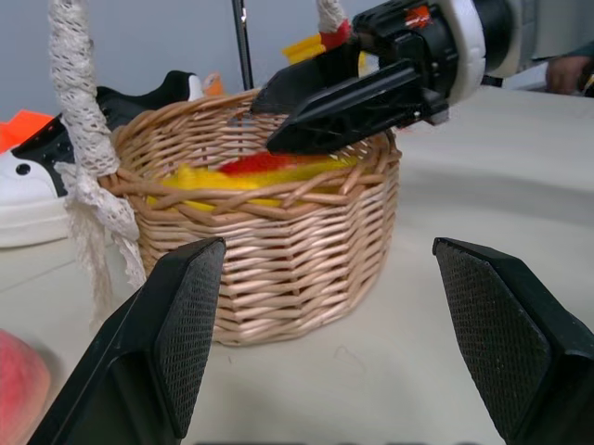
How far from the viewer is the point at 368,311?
0.234 m

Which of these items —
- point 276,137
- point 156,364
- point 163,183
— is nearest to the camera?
point 156,364

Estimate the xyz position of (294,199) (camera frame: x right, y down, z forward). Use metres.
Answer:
(-0.001, -0.012, 0.174)

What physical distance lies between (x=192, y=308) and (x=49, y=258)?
30.6 centimetres

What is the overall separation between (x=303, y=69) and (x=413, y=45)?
0.079 m

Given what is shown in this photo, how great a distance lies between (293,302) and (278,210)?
5.8 cm

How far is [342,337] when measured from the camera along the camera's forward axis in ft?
0.712

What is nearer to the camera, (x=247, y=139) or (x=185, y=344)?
(x=185, y=344)

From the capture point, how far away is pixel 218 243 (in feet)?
0.331

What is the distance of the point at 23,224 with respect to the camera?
0.322 meters

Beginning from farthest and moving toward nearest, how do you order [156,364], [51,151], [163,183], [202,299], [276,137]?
[51,151]
[163,183]
[276,137]
[202,299]
[156,364]

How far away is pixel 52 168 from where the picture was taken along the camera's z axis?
33.0 centimetres

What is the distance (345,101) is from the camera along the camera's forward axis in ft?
0.517

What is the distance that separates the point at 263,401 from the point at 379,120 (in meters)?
0.149

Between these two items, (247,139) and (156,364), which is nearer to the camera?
(156,364)

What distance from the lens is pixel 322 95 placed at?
0.160 metres

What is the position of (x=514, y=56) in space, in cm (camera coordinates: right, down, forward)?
(11.3, -8.7, 18.7)

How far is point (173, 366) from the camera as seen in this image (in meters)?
0.066

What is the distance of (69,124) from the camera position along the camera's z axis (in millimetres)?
177

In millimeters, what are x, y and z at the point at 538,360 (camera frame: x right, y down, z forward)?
(41, 23, 61)

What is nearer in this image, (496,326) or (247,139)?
(496,326)

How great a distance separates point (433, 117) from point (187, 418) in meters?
0.154

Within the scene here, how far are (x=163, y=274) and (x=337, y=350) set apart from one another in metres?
0.156
